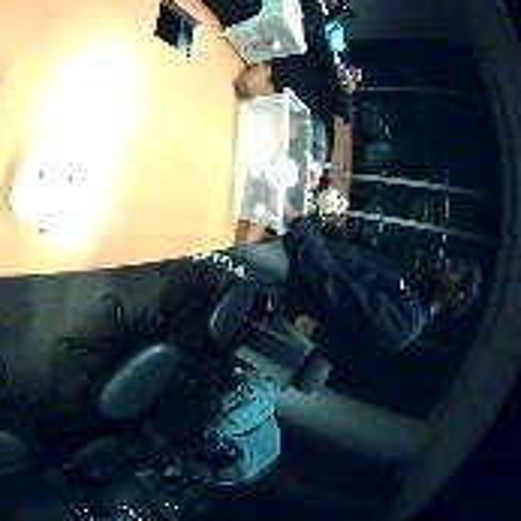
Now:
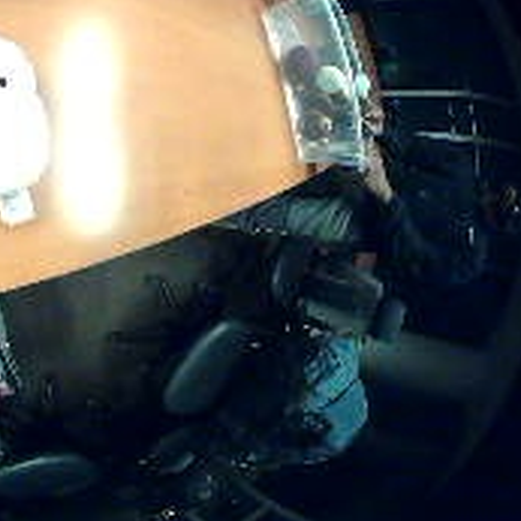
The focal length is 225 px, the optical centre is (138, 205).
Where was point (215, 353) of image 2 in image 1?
[149, 369]
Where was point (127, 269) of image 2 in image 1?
[88, 285]
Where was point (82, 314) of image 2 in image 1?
[42, 315]
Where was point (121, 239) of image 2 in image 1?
[99, 259]
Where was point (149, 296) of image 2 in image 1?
[102, 313]
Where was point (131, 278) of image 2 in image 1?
[89, 294]
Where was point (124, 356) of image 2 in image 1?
[69, 362]
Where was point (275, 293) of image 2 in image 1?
[211, 331]
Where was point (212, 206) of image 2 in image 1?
[159, 250]
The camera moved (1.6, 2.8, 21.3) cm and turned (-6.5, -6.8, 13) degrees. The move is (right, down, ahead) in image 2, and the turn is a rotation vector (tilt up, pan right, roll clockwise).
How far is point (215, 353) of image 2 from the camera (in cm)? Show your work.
Match in image 1: (149, 369)
Lens distortion: too large to triangulate
Estimated depth ≈ 84.4 cm
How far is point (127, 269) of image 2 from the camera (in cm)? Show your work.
Match in image 1: (88, 285)
Lens distortion: small
With the camera's turn undone = (88, 285) rotated by (6.5, 6.8, -13) degrees = (132, 262)
Disparity in y = 262 - 269 = -7 px, too small to triangulate
Estimated depth ≈ 117.5 cm
